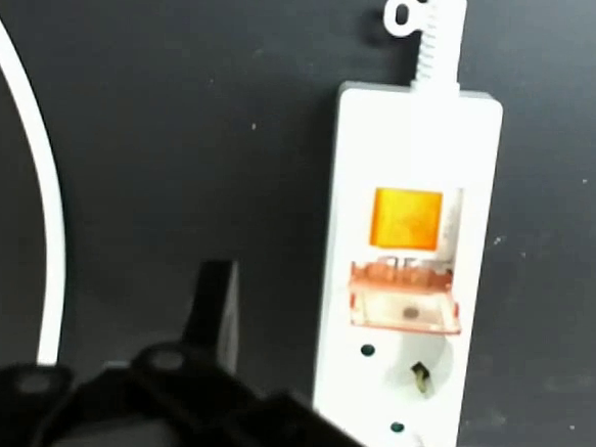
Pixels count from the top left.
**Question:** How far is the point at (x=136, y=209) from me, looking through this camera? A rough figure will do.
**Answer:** 28 centimetres

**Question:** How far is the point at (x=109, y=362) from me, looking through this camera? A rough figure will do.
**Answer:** 30 centimetres

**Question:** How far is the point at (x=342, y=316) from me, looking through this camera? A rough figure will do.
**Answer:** 26 centimetres

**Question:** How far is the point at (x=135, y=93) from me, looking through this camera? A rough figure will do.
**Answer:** 27 centimetres

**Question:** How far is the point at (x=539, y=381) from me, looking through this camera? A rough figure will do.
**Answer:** 29 centimetres

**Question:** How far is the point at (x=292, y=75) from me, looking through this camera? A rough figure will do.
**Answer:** 27 centimetres

